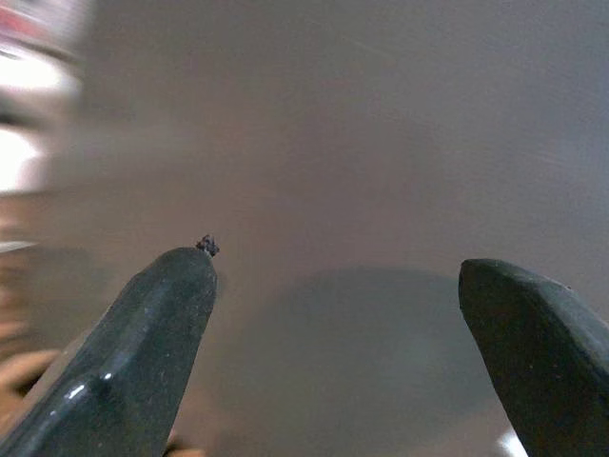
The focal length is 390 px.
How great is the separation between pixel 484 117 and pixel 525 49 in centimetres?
3.9

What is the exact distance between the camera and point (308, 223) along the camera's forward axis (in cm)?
26.5

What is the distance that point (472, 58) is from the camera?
214mm

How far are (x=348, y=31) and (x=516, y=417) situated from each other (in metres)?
0.21

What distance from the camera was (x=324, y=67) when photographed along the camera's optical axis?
23.4 cm

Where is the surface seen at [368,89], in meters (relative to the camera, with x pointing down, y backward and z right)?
(-0.082, -0.231, 0.039)

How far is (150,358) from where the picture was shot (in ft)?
0.21

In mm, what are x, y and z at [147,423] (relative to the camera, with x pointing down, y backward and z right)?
(32, -65, -26)

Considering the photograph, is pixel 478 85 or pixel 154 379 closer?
pixel 154 379

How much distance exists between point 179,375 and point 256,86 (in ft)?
0.69

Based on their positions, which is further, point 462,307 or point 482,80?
point 482,80

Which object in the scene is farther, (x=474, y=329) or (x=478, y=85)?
(x=478, y=85)

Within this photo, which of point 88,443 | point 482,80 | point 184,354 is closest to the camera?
point 88,443

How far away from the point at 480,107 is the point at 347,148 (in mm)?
79

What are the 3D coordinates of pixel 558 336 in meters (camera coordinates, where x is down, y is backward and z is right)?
(0.018, -0.064, 0.042)

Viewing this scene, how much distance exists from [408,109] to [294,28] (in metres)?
0.08

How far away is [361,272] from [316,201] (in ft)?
0.19

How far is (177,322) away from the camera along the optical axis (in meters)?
0.07

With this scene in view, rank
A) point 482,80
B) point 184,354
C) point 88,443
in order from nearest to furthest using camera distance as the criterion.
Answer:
point 88,443 < point 184,354 < point 482,80

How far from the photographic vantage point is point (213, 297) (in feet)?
0.32

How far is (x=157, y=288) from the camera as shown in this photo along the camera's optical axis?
0.234 feet

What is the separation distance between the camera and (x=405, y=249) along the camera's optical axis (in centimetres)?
25.2

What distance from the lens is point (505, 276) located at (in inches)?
3.14
